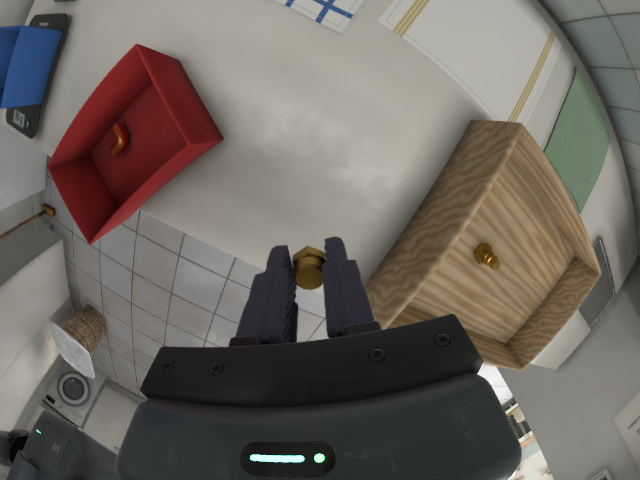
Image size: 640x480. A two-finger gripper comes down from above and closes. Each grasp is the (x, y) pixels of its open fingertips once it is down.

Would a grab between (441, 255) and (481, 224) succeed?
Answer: No

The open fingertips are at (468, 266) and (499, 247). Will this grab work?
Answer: Yes

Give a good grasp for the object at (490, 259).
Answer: [[465, 268], [500, 238]]

